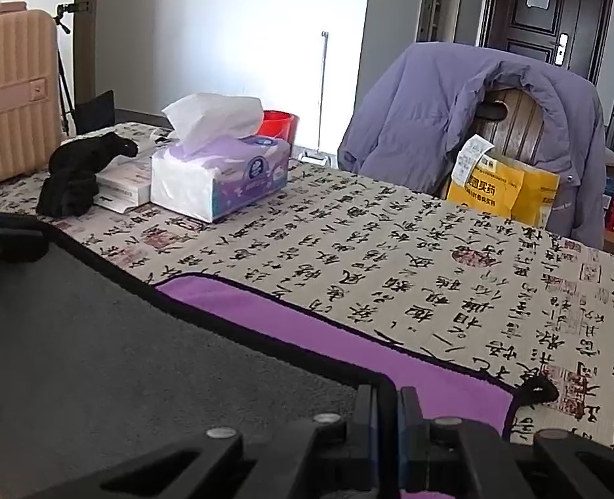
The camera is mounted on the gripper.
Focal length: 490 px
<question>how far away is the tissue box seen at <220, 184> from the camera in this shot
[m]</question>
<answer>It's 0.489 m away.</answer>
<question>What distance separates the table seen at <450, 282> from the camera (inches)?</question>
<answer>16.7 in, roughly.</answer>
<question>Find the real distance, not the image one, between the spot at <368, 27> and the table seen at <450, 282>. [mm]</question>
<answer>Best guess: 2601 mm.</answer>
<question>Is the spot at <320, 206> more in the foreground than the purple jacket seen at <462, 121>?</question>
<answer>yes</answer>
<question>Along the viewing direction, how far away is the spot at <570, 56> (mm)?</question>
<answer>Roughly 3819 mm.</answer>
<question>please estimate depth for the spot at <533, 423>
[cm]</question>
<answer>Depth: 26.8 cm.</answer>
